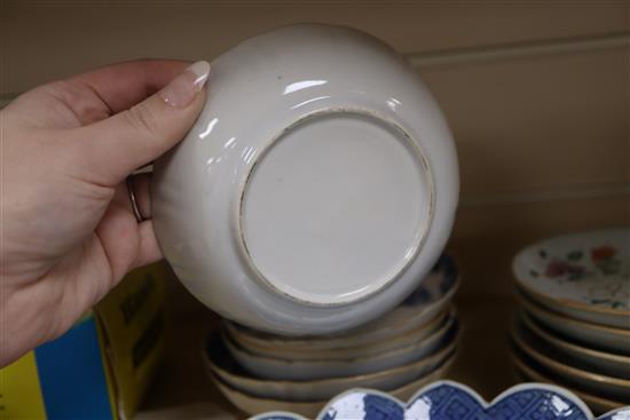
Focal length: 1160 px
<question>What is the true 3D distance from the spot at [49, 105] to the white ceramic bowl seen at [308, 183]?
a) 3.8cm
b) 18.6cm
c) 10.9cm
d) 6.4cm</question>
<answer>c) 10.9cm</answer>
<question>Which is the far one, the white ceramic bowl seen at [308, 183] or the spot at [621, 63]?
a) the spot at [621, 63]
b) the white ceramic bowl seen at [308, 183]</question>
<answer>a) the spot at [621, 63]</answer>
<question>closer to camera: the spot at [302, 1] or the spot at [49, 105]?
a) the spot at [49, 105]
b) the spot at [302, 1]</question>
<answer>a) the spot at [49, 105]</answer>
